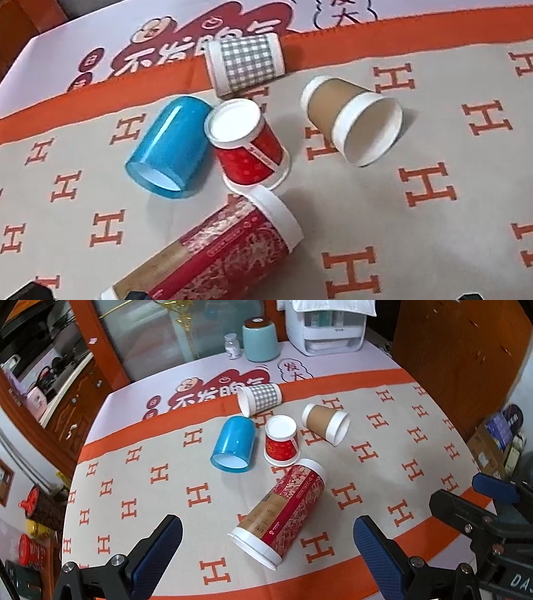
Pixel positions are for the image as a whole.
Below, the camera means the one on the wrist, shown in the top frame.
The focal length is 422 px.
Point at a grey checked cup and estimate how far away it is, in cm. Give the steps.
Position in the image: (247, 64)
Edges: (207, 71), (282, 52)
Apparent size = sqrt((282 - 207)^2 + (71 - 52)^2) = 77 px
True size: about 9.2 cm
Distance from the camera = focal length * true size / apparent size = 422 * 9.2 / 77 = 50.4 cm
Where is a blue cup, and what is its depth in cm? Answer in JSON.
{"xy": [170, 149], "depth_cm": 42.1}
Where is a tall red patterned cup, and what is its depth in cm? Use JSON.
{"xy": [211, 272], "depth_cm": 31.9}
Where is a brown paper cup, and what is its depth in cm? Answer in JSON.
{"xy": [351, 118], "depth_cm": 37.3}
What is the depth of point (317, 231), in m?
0.40
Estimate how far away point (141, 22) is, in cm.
70.6
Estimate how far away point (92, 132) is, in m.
0.55
